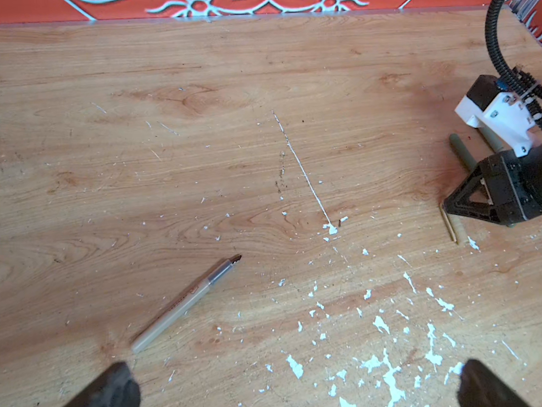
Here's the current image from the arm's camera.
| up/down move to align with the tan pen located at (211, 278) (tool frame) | Down by 13.3 cm. |
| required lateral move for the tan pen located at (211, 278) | Left. |
